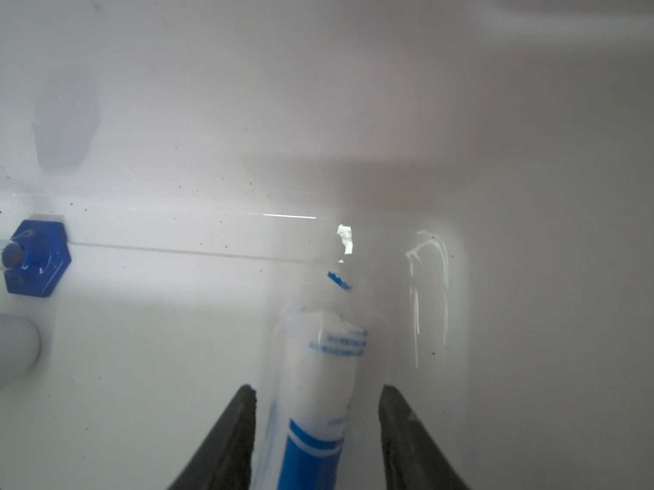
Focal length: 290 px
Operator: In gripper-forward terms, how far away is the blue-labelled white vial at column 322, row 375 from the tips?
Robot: Ignoring sideways offset, the blue-labelled white vial at column 322, row 375 is ahead of the fingertips along the gripper's pointing direction by 0.8 centimeters.
